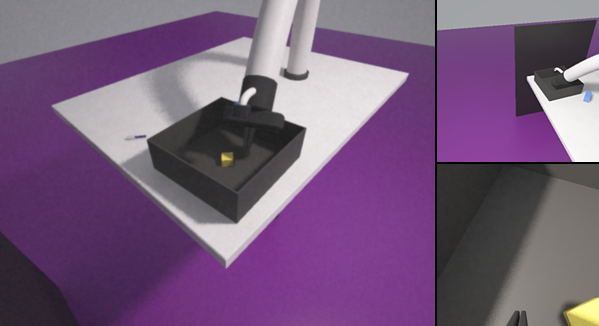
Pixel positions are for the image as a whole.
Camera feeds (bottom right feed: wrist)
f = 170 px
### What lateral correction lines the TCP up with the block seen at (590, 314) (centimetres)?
4.0 cm right.

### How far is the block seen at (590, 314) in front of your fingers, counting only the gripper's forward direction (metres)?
0.012 m.

